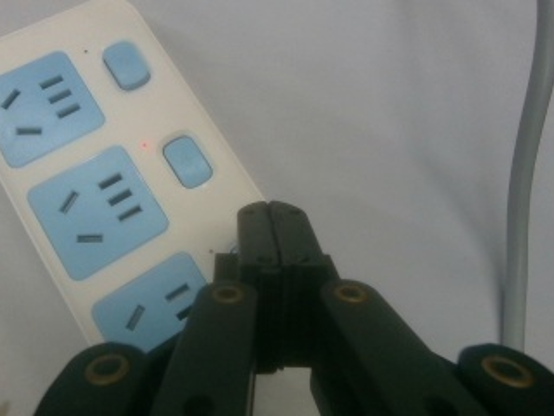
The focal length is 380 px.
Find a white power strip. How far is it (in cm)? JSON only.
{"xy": [127, 182], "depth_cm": 12.2}
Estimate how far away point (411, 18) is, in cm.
19.0
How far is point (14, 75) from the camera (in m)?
0.127
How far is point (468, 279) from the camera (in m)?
0.160
